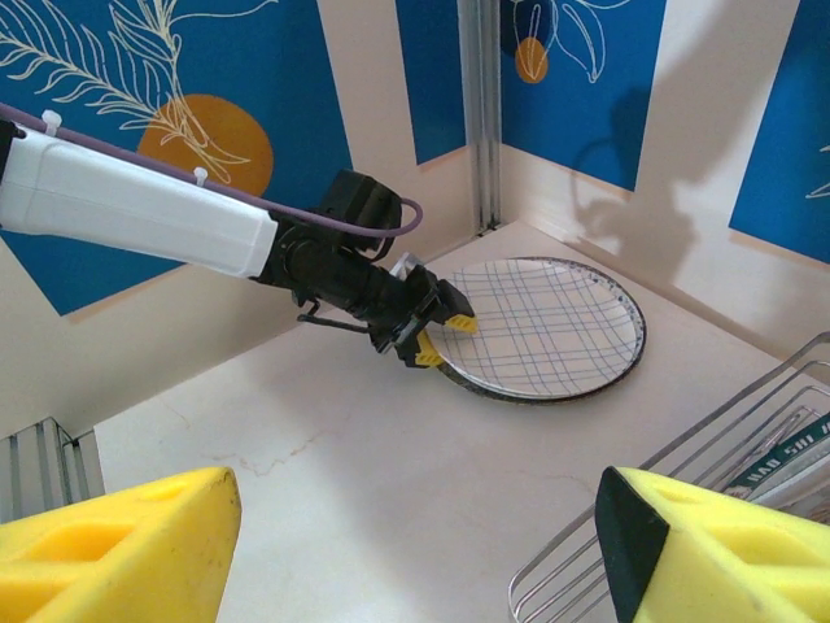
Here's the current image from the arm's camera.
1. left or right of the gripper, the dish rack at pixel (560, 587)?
Right.
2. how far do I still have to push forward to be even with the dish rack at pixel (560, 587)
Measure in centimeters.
Approximately 20.6 centimeters.
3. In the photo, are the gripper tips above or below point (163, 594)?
Above.
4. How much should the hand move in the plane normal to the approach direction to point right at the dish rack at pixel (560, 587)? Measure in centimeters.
Right by 12.1 centimeters / down by 32.3 centimeters.
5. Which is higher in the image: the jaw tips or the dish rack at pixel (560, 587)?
The jaw tips.
